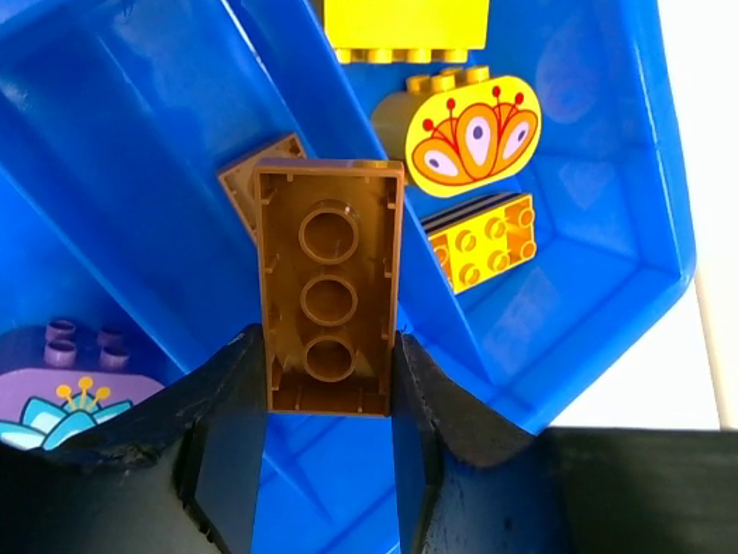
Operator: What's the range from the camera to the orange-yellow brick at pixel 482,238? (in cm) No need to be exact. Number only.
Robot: 24
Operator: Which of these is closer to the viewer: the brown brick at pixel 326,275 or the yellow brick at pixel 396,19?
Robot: brown brick
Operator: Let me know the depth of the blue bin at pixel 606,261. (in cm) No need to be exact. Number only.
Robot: 24
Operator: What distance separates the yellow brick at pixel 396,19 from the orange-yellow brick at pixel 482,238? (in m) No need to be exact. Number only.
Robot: 0.10
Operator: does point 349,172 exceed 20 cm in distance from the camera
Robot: No.
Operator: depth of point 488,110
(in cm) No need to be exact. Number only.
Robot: 21
